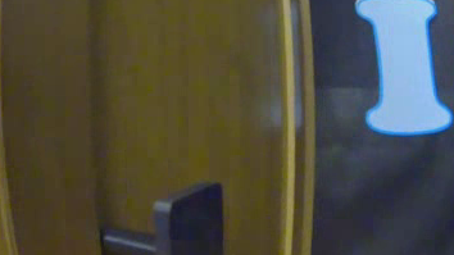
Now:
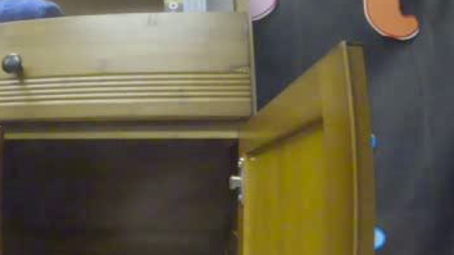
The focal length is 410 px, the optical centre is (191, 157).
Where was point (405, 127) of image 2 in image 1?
out of view
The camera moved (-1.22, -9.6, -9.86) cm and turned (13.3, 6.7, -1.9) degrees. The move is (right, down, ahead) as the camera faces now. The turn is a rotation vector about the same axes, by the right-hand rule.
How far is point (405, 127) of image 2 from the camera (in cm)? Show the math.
Match in image 1: out of view, so can't triangulate
Estimated depth ≈ 86.7 cm
